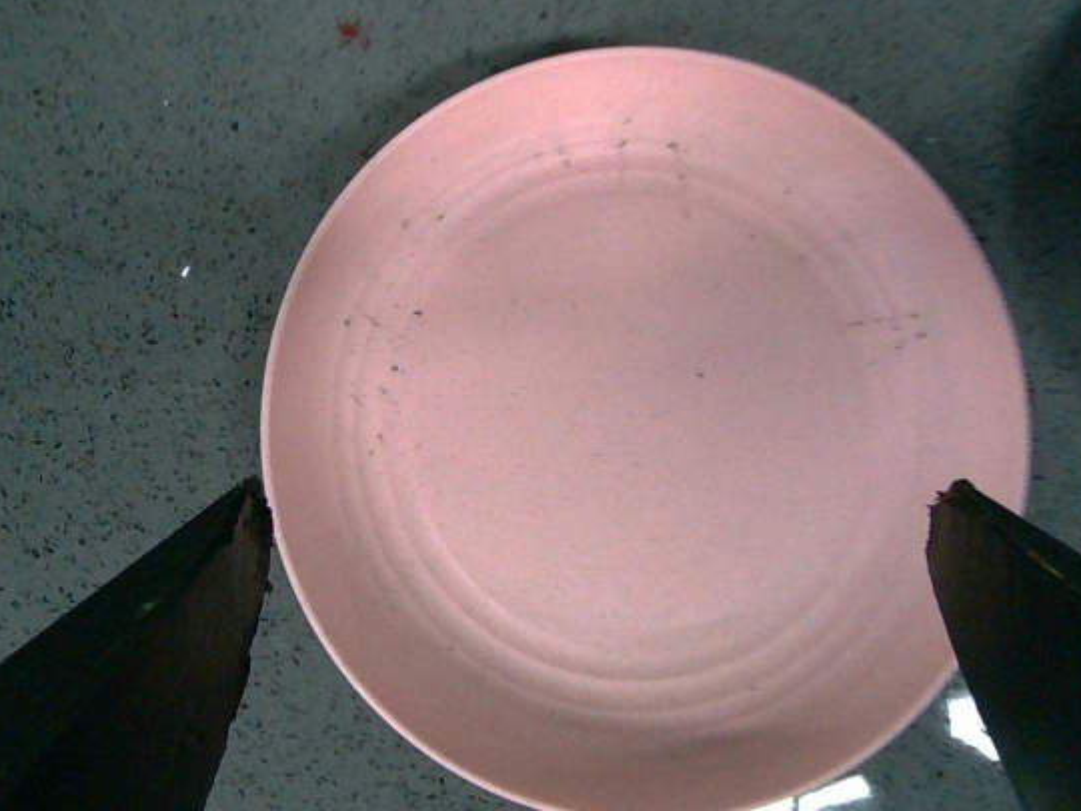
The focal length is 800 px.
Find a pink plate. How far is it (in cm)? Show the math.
Location: (643, 349)
Endpoints: (263, 429), (1027, 429)
Apparent span = 1027 - 263 = 764 px
Actual span ~ 22.5 cm
Distance = focal length * actual span / apparent span = 800 * 22.5 / 764 = 23.6 cm
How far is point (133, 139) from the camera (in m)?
0.260
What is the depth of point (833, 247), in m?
0.264
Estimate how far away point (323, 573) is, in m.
0.227
